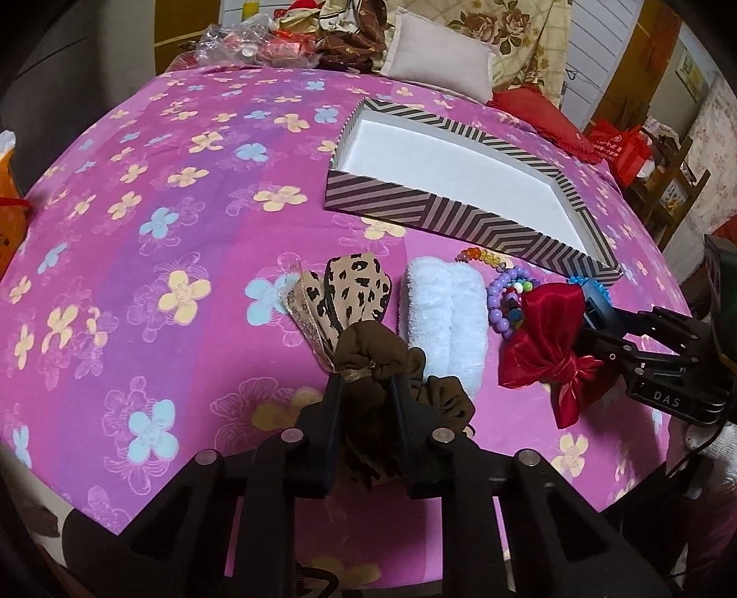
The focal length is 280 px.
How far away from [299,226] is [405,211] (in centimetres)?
8.3

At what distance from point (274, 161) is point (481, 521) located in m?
0.30

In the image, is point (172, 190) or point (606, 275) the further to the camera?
point (606, 275)

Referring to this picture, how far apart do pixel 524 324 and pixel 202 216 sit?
0.826 feet

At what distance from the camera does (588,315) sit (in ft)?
0.62

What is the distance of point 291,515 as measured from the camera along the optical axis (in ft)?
0.17

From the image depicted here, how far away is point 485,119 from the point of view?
467 mm

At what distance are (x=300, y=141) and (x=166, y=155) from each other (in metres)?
0.17

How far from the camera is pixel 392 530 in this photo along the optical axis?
0.11 metres

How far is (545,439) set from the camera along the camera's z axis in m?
0.15

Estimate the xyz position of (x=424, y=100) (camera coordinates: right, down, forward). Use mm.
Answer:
(113, -427, 458)

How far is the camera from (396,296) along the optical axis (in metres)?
0.19

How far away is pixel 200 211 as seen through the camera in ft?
0.64

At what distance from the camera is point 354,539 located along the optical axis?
105mm

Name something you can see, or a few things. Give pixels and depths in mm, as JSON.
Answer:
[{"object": "brown fabric bow", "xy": [369, 350], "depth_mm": 123}, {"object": "pink flowered bedspread", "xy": [138, 230], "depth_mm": 173}, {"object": "white fluffy scrunchie", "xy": [445, 313], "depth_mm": 144}]

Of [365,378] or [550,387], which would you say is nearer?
[365,378]

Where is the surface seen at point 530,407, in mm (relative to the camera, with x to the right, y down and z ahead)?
(109, 67, 161)

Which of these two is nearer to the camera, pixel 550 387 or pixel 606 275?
pixel 550 387
